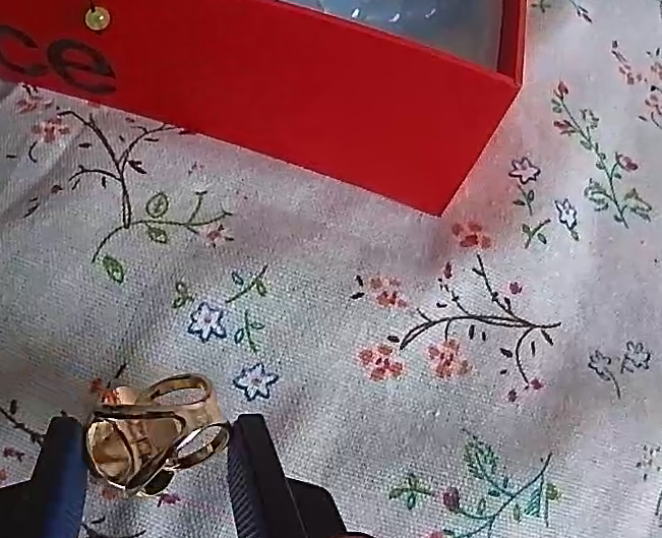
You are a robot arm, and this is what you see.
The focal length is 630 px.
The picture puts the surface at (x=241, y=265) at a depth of 16 cm.
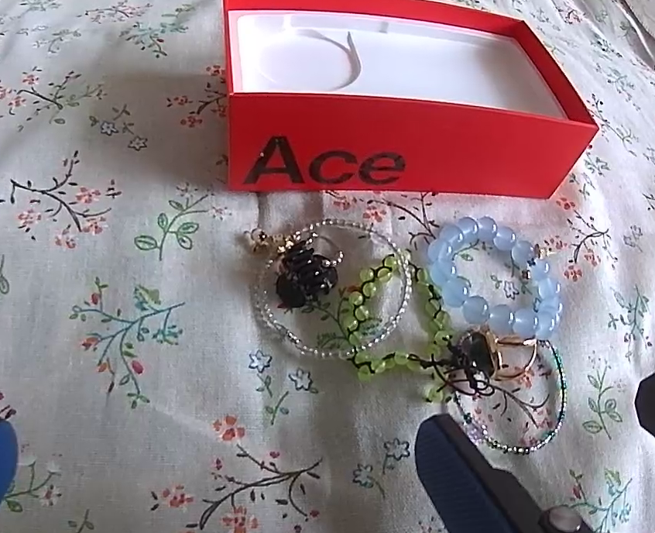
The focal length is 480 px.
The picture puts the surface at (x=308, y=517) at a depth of 15 cm.
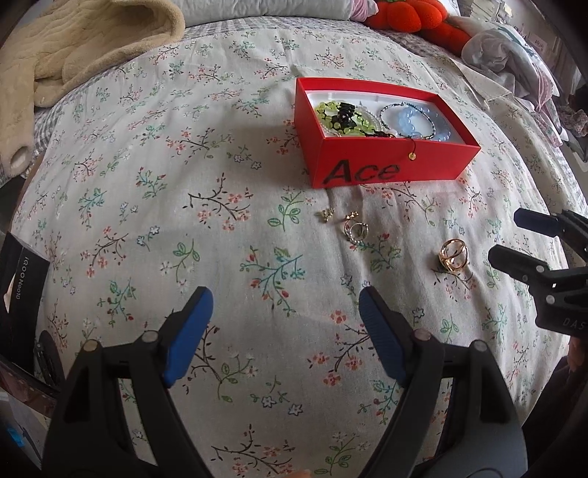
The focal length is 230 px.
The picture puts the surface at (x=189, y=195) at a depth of 18 cm.
